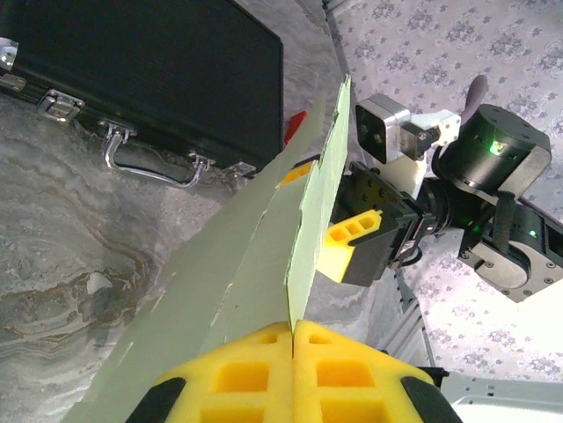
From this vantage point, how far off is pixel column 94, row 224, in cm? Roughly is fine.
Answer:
It's 32 cm away.
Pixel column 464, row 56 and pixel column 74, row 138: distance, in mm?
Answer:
The distance is about 698 mm.
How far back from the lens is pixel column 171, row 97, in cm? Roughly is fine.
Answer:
Approximately 33 cm.
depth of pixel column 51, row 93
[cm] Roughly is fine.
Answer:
Maybe 27 cm.
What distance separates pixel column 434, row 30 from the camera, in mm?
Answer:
Roughly 698 mm.
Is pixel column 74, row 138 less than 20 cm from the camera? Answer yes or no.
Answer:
no
